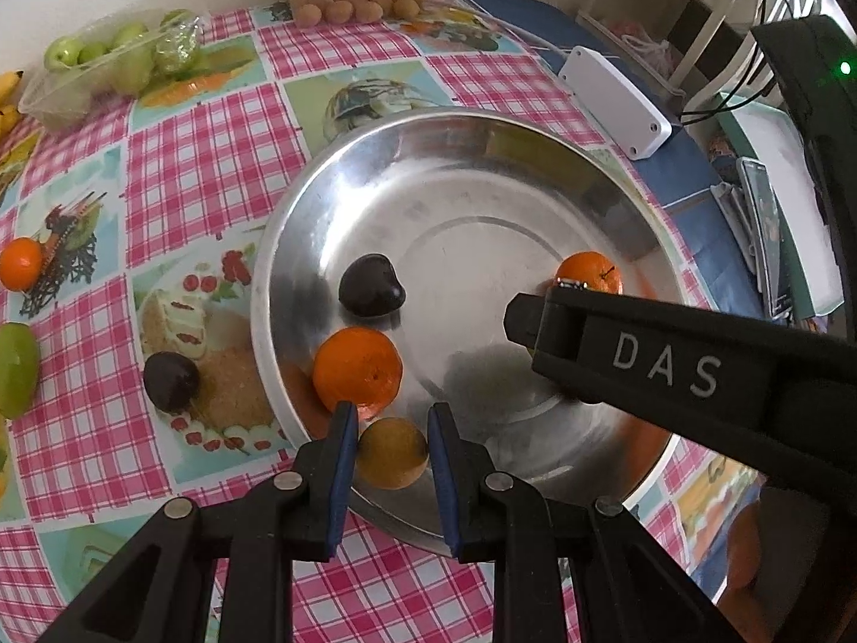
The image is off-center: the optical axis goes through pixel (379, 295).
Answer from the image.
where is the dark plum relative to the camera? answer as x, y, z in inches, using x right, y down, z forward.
(-0.3, -0.5, 6.2)

